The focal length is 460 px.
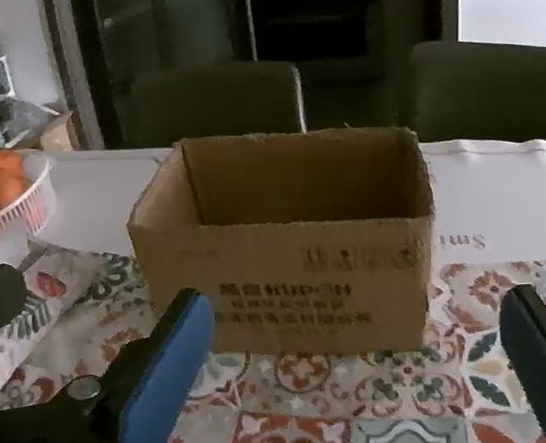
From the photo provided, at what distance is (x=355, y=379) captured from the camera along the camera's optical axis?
1.226 feet

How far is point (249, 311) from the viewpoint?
0.375 m

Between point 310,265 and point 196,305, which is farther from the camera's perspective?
point 310,265

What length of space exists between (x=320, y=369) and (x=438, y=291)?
0.146m

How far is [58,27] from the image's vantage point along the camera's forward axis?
1602 mm

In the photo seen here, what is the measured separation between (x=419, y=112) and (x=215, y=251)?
2.126ft

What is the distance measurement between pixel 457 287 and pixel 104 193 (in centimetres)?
54.5

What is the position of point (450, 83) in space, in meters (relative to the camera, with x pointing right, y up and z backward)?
(0.340, 0.265, -0.815)

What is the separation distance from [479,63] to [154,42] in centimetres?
132.5

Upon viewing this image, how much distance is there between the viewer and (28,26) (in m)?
1.630

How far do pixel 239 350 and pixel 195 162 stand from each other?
191 millimetres

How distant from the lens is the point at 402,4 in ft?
4.908

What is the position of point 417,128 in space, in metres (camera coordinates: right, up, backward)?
(0.281, 0.180, -0.855)

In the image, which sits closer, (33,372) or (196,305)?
(196,305)

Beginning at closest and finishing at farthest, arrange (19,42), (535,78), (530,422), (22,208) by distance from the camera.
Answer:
(530,422)
(22,208)
(535,78)
(19,42)

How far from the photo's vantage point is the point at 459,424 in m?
0.316

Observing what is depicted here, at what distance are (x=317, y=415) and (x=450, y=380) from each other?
0.114 meters

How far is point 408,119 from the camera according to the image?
0.867 metres

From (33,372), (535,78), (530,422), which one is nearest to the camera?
(530,422)

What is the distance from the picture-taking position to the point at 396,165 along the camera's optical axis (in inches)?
16.92

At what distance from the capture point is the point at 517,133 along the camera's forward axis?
781mm

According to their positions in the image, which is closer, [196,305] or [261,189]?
[196,305]

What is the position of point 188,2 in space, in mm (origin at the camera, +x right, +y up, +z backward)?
(-341, 799, -1564)
